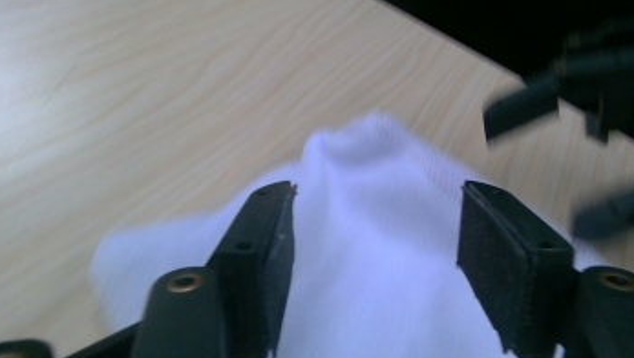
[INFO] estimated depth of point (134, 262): 0.185 m
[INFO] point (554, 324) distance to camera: 0.068 m
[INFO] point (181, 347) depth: 0.054 m
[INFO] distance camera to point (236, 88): 0.281 m
